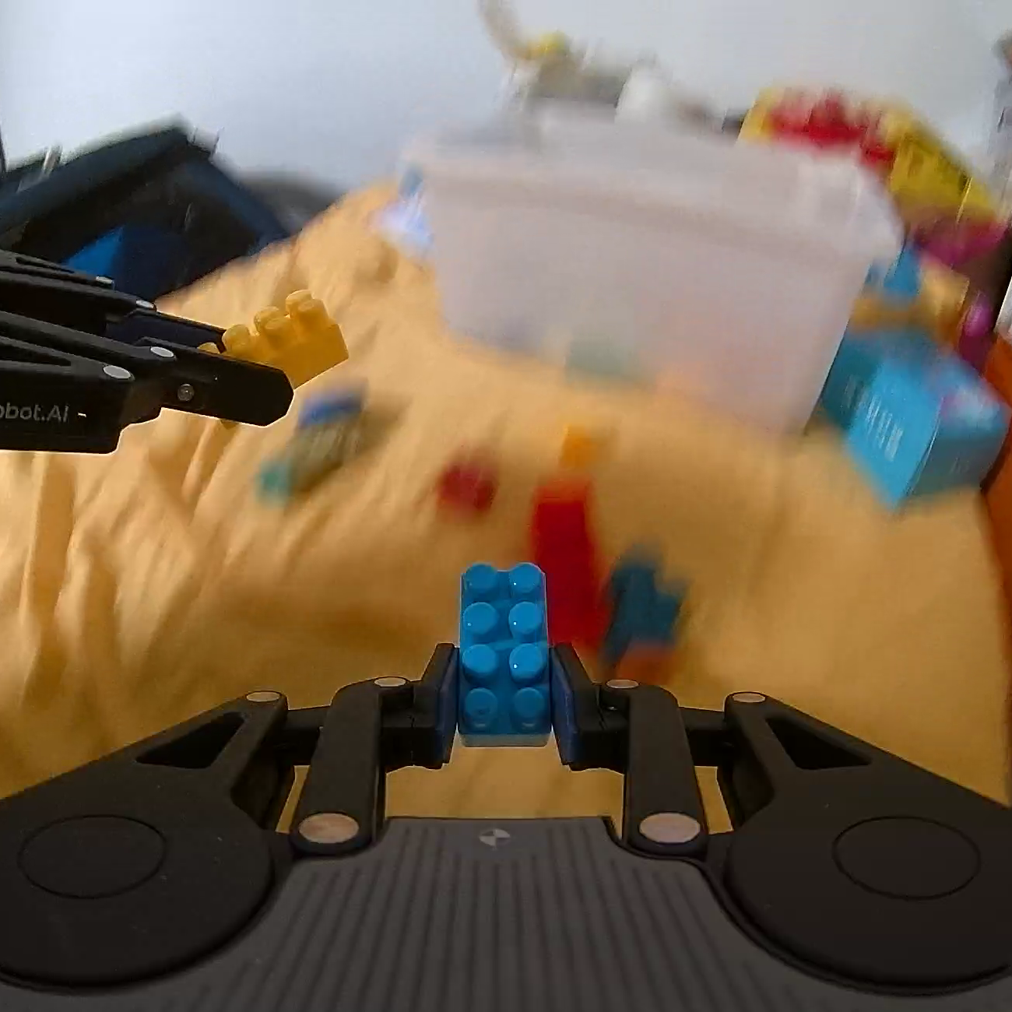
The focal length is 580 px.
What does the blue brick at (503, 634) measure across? 2.1 centimeters
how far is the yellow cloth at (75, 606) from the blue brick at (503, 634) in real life 21.2 centimeters
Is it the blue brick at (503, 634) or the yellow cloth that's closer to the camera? The blue brick
